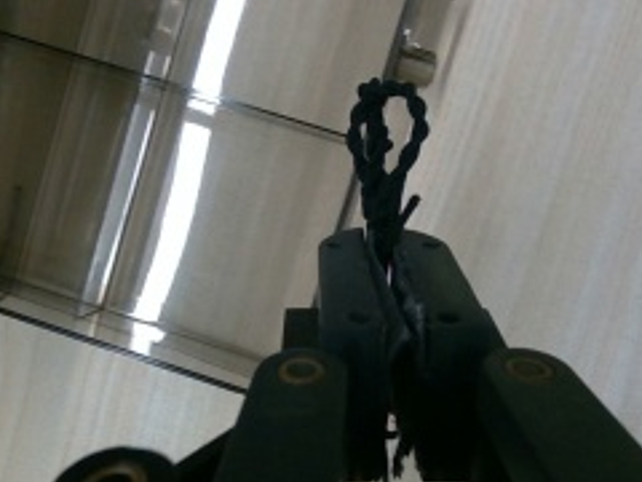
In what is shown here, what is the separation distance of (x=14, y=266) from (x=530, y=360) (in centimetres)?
17.5

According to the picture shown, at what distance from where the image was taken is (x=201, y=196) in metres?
0.181

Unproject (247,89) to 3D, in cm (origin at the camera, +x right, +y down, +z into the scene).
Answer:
(-2.2, -4.6, 17.6)

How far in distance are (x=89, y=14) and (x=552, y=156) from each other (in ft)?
0.479

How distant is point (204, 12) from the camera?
0.574 feet

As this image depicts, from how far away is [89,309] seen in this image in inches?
7.43

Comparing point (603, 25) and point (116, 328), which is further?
point (116, 328)

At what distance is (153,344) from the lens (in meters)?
0.187

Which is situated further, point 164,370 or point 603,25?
point 164,370

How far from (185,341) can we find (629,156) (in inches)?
5.70

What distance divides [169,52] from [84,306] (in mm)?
85

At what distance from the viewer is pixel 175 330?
186mm

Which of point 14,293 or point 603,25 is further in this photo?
point 14,293

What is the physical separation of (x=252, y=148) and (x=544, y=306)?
0.100 metres

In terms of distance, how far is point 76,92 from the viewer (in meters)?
0.182

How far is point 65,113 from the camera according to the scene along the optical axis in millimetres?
183

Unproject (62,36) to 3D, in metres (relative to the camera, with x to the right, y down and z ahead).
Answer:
(-0.080, -0.064, 0.181)

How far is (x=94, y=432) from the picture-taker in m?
0.194

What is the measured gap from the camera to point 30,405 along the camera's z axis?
196 millimetres

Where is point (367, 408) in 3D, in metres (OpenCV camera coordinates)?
(0.006, 0.020, 0.070)

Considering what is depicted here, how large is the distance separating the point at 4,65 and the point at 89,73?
2.9 cm
